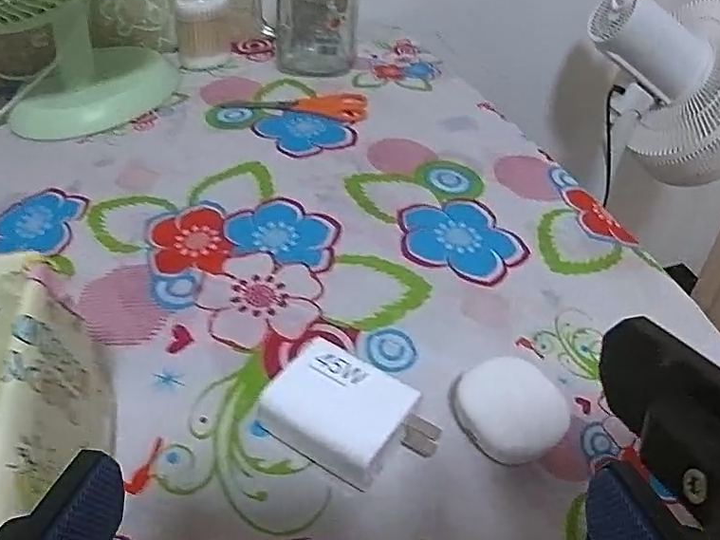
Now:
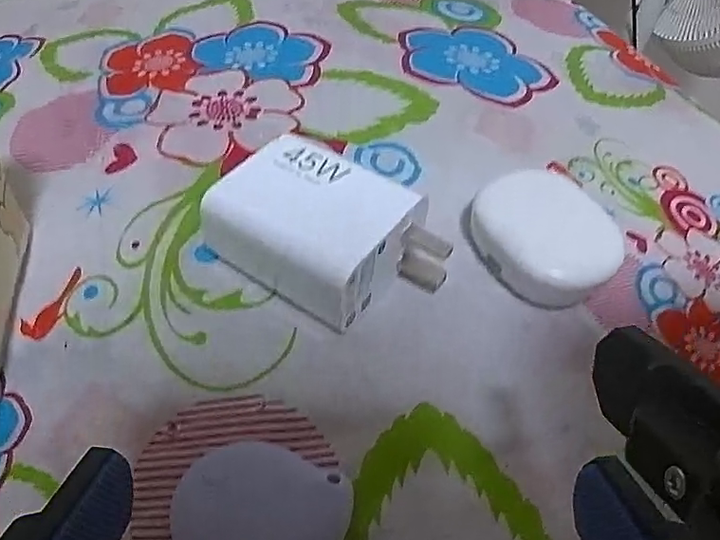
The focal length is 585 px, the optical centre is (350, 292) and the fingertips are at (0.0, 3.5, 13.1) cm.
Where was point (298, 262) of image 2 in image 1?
[332, 447]
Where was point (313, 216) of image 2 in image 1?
[341, 414]
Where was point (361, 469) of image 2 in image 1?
out of view
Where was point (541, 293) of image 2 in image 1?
[506, 458]
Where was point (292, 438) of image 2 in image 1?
out of view
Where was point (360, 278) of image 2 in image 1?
[377, 458]
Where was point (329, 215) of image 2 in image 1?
[353, 412]
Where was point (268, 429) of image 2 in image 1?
out of view
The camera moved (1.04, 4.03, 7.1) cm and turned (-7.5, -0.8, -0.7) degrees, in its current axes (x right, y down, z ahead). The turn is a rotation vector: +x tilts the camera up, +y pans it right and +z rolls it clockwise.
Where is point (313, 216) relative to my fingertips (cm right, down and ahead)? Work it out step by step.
Same point in image 1: (341, 414)
Lens distortion: small
With the camera's turn undone = (341, 414) rotated by (7.5, 0.8, 0.7) degrees = (348, 336)
Parallax in y = 336 - 216 = 120 px
Pixels from centre = 336 - 292 = 44 px
Depth = (focal length * move down - pixels from centre * move ahead) / parallax = (585 * 4.03 - 44 * 7.1) / 120 = (2357.55 - 312.4) / 120 = 2045.15 / 120 = 17.0 cm
Right of the camera = (x - centre x) * depth / focal length = (313 - 350) * 17.0 / 585 = -1.1 cm
Down from the camera = (y - centre y) * depth / focal length = (216 - 292) * 17.0 / 585 = -2.2 cm
Offset = (right, down, depth) - fingertips = (-1.1, -2.2, 17.0) - (0.0, 3.5, 13.1) = (-1.1, -5.7, 3.9) cm
Between the fingers? no
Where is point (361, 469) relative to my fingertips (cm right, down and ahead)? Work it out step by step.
Same point in image 1: out of view, so can't triangulate
Depth by eye ≈ 14.7 cm
Right of the camera ≈ 0.3 cm
Down from the camera ≈ 4.6 cm
Offset = (right, down, depth) - fingertips = (0.3, 4.6, 14.7) - (0.0, 3.5, 13.1) = (0.3, 1.1, 1.6) cm
Between the fingers? maybe
